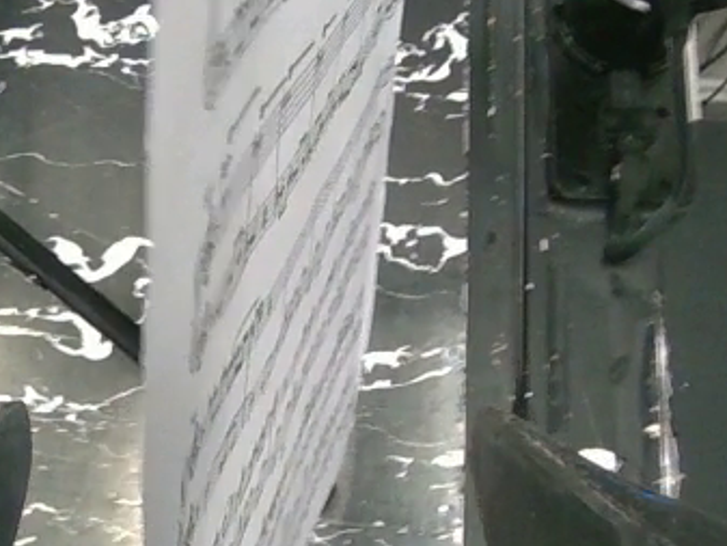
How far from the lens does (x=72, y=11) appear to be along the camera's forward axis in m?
0.465

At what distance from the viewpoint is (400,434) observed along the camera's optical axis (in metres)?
0.397

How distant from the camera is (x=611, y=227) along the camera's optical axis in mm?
437

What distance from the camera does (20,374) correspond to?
39.5 centimetres

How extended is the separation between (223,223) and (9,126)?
0.367m

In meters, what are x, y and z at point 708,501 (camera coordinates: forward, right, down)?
(0.395, 0.155, 0.104)

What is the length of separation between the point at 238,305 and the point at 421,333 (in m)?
0.280

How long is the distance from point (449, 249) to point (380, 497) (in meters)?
0.127

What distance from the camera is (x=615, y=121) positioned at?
17.73 inches

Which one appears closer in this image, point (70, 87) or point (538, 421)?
point (538, 421)

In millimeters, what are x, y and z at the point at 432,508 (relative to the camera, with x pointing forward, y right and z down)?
(387, 31, 108)

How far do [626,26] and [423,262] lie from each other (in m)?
0.147

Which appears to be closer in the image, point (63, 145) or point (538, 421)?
point (538, 421)

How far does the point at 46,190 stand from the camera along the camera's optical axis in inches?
16.85

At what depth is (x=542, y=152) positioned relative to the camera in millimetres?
454

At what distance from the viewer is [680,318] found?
1.395 ft

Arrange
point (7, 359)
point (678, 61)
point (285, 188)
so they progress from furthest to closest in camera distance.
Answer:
point (678, 61) → point (7, 359) → point (285, 188)

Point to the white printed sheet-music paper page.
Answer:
(266, 231)
